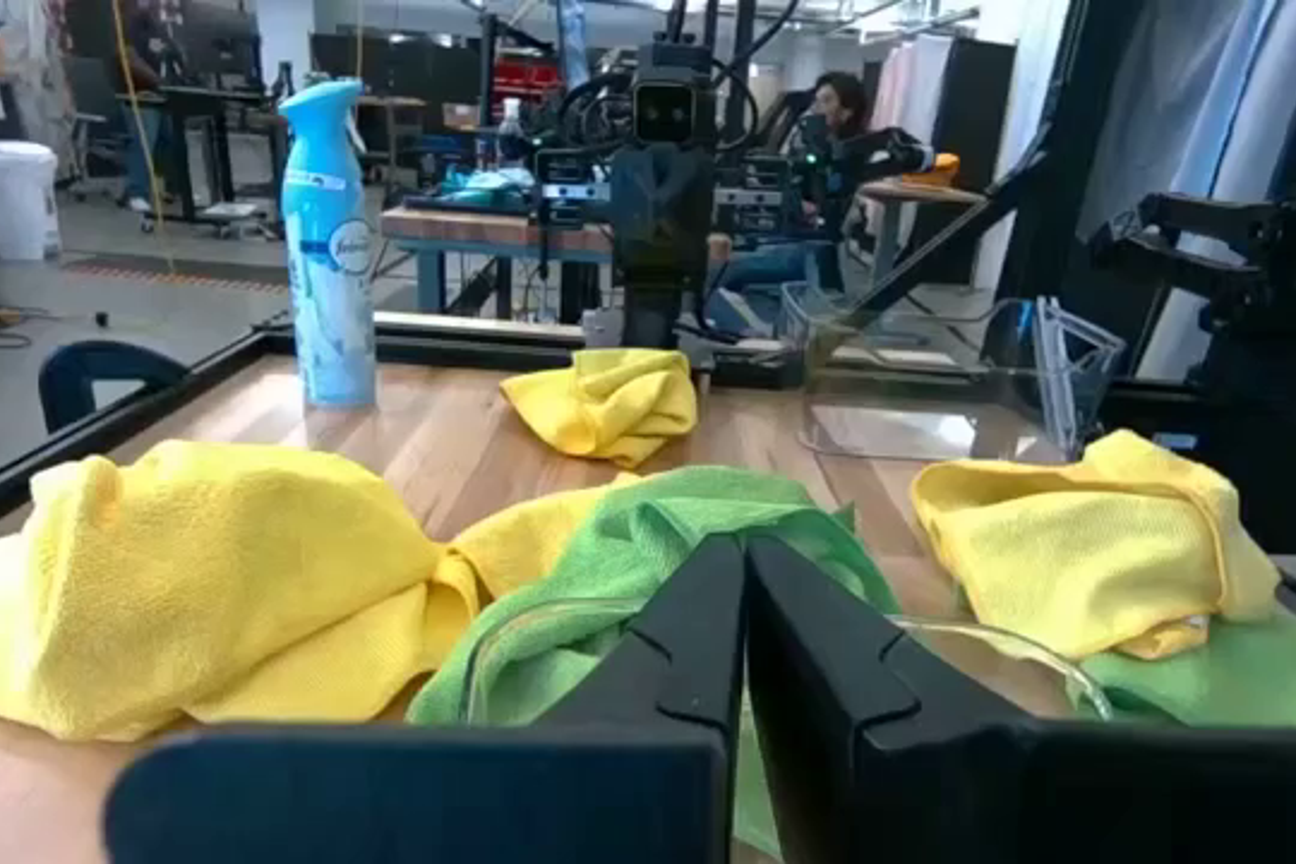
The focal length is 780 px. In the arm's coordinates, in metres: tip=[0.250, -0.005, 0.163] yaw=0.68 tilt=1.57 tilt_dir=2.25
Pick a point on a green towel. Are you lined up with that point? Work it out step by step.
Green towel: pixel (1266, 675)
Spot straight below the gripper: below the picture
Offset right in the picture ≈ 0.274 m
Offset up in the picture ≈ 0.204 m
Picture right, in the arm's axes = (cos(yaw), sin(yaw)) = (cos(0.68), sin(0.68)) = (0.778, 0.629)
Picture up, in the arm's axes = (-sin(yaw), cos(yaw)) = (-0.629, 0.778)
Move = offset right × picture right + offset up × picture up = 0.274 × (0.778, 0.629) + 0.204 × (-0.629, 0.778) = (0.085, 0.331) m
Target = tip + move = (0.250, -0.005) + (0.085, 0.331) = (0.335, 0.326) m
Distance to move = √(0.085² + 0.331²) = 0.342 m
Lined up (within 0.02 m)? 0.342 ≥ 0.02, so no
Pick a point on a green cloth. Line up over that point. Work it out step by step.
Green cloth: pixel (654, 517)
Spot straight below the gripper: below the picture
Offset right in the picture ≈ -0.016 m
Offset up in the picture ≈ 0.224 m
Picture right, in the arm's axes = (cos(yaw), sin(yaw)) = (cos(0.68), sin(0.68)) = (0.778, 0.629)
Picture up, in the arm's axes = (-sin(yaw), cos(yaw)) = (-0.629, 0.778)
Move = offset right × picture right + offset up × picture up = -0.016 × (0.778, 0.629) + 0.224 × (-0.629, 0.778) = (-0.153, 0.164) m
Target = tip + move = (0.250, -0.005) + (-0.153, 0.164) = (0.097, 0.159) m
Distance to move = √((-0.153)² + 0.164²) = 0.224 m
Lined up before moving (within 0.02 m)? 0.224 ≥ 0.02, so no
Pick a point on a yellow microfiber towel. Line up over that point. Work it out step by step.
Yellow microfiber towel: pixel (222, 584)
Spot straight below the gripper: below the picture
Offset right in the picture ≈ -0.182 m
Offset up in the picture ≈ 0.165 m
Picture right, in the arm's axes = (cos(yaw), sin(yaw)) = (cos(0.68), sin(0.68)) = (0.778, 0.629)
Picture up, in the arm's axes = (-sin(yaw), cos(yaw)) = (-0.629, 0.778)
Move = offset right × picture right + offset up × picture up = -0.182 × (0.778, 0.629) + 0.165 × (-0.629, 0.778) = (-0.245, 0.014) m
Target = tip + move = (0.250, -0.005) + (-0.245, 0.014) = (0.005, 0.009) m
Distance to move = √((-0.245)² + 0.014²) = 0.245 m
Lined up before moving (within 0.02 m)? 0.245 ≥ 0.02, so no
